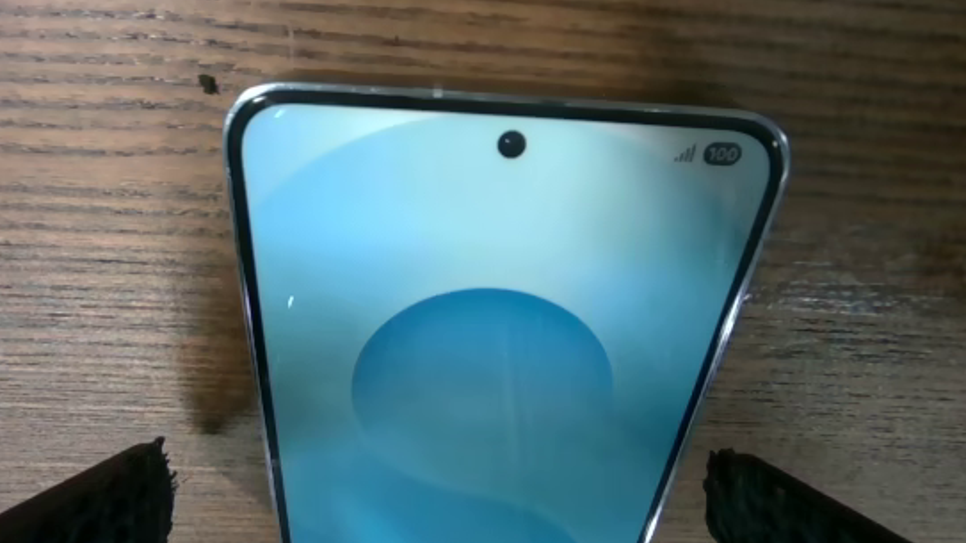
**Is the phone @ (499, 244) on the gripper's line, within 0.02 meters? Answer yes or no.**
No

